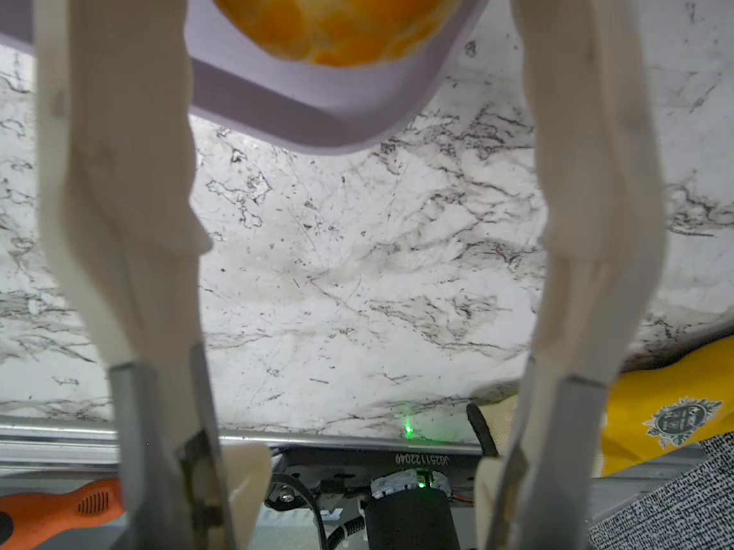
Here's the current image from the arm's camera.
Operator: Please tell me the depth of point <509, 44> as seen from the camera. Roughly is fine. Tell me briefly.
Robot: Measured from the camera, point <509, 44> is 5 inches away.
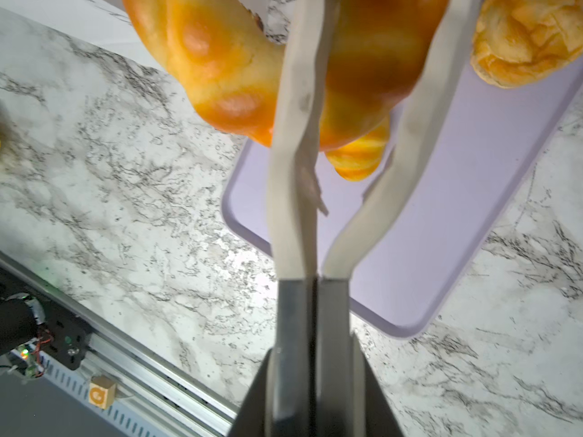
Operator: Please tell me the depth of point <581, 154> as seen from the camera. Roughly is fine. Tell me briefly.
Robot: Measured from the camera, point <581, 154> is 10 inches away.
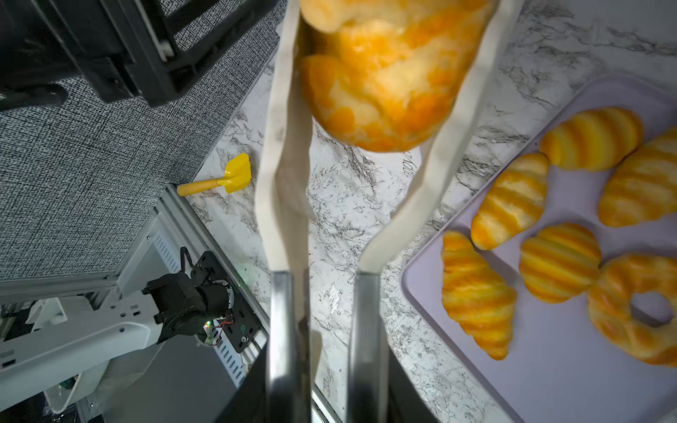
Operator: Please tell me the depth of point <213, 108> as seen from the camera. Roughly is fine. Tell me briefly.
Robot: Measured from the camera, point <213, 108> is 23 inches away.
